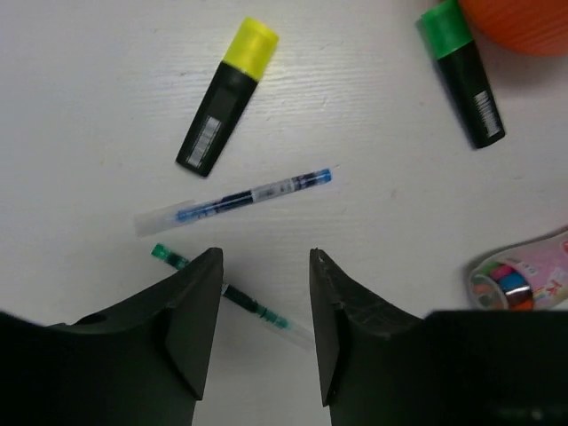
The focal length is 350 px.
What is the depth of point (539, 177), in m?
0.274
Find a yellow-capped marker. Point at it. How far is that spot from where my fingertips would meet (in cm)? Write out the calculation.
Where the fingertips would meet: at (264, 255), depth ~ 14.9 cm
Yellow-capped marker: at (241, 68), depth ~ 22.1 cm
Ahead = object depth - fingertip depth = 22.1 - 14.9 = 7.2 cm
Right of the fingertips ~ -1.7 cm
Down from the fingertips ~ -11.1 cm
Total distance = sqrt(ahead**2 + right**2 + down**2) = sqrt(7.2**2 + (-1.7)**2 + (-11.1)**2) = 13.3 cm
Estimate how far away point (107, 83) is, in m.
0.229
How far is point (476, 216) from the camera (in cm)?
27.3
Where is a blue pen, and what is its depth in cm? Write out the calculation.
Location: (178, 215)
Opposite edges: (135, 227), (330, 170)
Span in the image = sqrt((330 - 135)**2 + (227 - 170)**2) = 203 px
Actual span ~ 14.5 cm
Distance = focal length * actual span / span in the image = 350 * 14.5 / 203 = 25.0 cm
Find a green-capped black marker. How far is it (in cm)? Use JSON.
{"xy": [445, 24], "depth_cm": 23.3}
